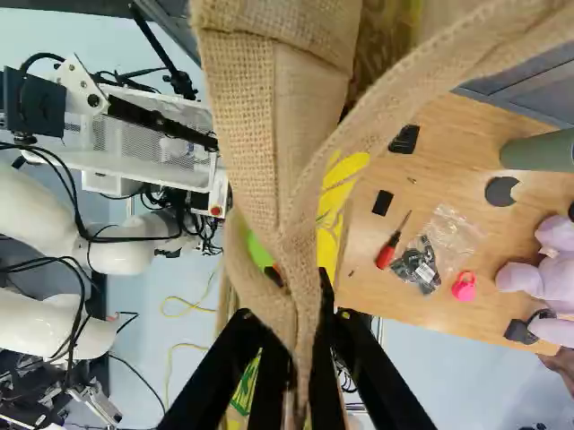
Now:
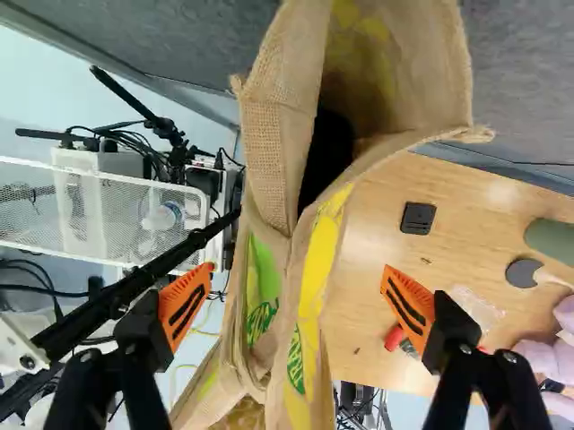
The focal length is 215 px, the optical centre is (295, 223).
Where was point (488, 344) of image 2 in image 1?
[473, 265]
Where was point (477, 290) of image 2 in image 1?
[460, 211]
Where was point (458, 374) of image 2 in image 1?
on the gripper
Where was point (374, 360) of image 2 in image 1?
[367, 284]
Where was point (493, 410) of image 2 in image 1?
on the gripper
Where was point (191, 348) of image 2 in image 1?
[190, 323]
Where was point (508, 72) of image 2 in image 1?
out of view
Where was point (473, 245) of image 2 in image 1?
[454, 164]
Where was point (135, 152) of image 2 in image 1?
hidden
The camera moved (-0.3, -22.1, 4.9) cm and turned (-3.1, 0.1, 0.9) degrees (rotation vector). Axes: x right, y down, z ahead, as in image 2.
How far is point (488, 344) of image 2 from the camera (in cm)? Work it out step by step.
In image 1: (473, 265)
Lens distortion: small
Without the rotation = (473, 265) rotated by (3.1, -0.1, -0.9) degrees = (471, 250)
Parallax in y = 250 - 344 = -94 px
Pixels from centre = 250 - 223 = 27 px
Depth = (focal length × move down - pixels from centre × move ahead) / parallax = (215 × (-22.1) - 27 × 4.9) / (-94) = (-4751.5 - 132.3) / (-94) = -4883.8 / (-94) = 52.0 cm
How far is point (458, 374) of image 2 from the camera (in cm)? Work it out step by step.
In image 1: it moves with the camera, so can't triangulate
Estimated depth ≈ 9.3 cm
